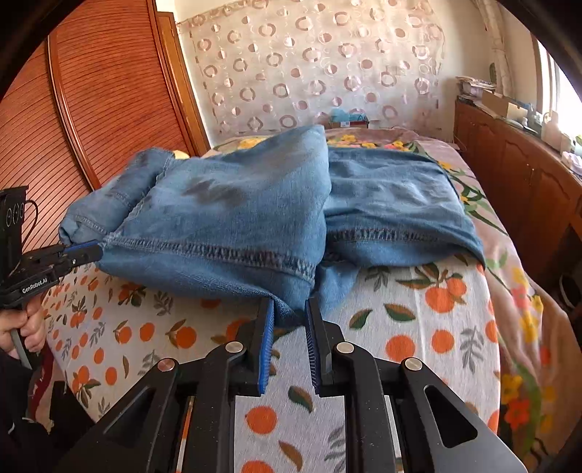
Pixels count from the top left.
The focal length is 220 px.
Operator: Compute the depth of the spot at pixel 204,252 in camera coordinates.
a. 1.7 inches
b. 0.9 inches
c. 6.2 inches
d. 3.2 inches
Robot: c. 6.2 inches
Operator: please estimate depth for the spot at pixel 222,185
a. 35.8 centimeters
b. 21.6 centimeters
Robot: b. 21.6 centimeters
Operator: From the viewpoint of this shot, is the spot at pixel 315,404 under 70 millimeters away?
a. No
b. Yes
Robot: a. No
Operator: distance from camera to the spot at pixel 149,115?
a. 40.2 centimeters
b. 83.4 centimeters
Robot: b. 83.4 centimeters
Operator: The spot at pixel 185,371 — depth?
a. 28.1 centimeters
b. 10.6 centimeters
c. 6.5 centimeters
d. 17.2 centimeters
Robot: c. 6.5 centimeters
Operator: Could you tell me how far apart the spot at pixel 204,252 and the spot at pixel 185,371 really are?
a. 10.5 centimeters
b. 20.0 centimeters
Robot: a. 10.5 centimeters
